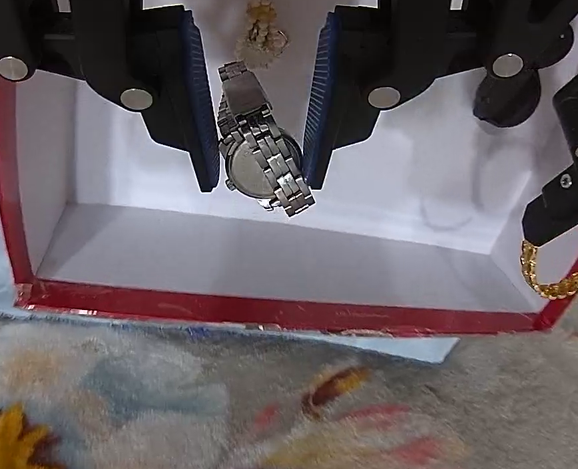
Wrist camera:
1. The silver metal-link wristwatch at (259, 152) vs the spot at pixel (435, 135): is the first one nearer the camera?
Yep
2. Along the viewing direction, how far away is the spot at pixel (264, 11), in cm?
17.8 centimeters
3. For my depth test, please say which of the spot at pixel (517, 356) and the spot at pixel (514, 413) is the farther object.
The spot at pixel (517, 356)
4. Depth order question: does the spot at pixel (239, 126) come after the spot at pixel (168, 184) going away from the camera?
Nope
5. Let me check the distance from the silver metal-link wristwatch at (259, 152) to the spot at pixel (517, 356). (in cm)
29.0 centimeters
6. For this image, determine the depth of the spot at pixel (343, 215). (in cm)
26.6 centimeters
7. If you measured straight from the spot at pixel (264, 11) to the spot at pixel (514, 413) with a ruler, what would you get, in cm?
29.2 centimeters
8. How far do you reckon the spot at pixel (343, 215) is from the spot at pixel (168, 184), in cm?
11.1 centimeters
